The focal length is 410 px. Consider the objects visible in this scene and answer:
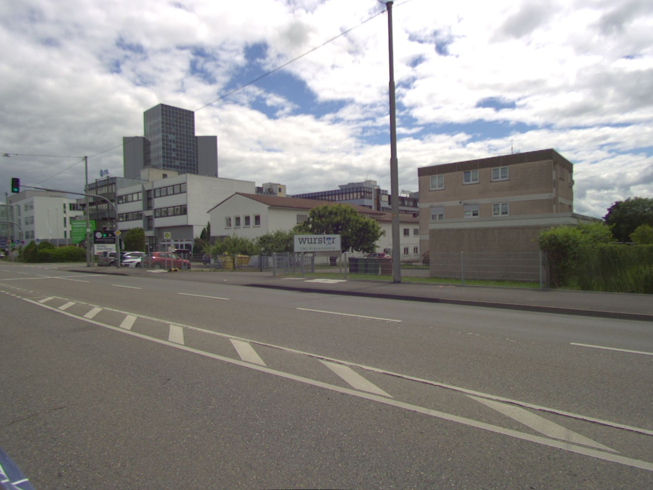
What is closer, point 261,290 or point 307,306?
point 307,306

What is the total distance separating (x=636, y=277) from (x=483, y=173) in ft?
80.8

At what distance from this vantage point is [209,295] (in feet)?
44.8

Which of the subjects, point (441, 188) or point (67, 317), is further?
point (441, 188)

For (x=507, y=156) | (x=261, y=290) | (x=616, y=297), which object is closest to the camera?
(x=616, y=297)

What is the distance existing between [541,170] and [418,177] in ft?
33.8

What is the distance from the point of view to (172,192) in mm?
70148

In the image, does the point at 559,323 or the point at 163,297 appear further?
the point at 163,297

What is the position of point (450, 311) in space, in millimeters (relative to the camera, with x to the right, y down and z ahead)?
(2970, 1555, 9939)

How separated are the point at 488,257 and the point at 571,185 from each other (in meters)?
25.4

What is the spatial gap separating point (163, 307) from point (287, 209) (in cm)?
3633

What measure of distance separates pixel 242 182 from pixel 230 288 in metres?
60.5

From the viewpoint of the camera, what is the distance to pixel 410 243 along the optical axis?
68313 millimetres

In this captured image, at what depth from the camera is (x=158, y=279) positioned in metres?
22.7

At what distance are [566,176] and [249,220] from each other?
110ft

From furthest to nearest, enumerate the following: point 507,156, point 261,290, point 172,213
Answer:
1. point 172,213
2. point 507,156
3. point 261,290

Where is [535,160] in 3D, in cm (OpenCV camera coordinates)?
(1634, -640, 3258)

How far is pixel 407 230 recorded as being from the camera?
67.7 m

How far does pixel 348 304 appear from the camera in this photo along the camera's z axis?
11.3 metres

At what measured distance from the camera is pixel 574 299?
34.3 ft

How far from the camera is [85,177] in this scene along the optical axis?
3735 cm

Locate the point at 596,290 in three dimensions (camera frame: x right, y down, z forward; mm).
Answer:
(7991, 1301, 12413)

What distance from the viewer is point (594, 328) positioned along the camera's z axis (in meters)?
7.53
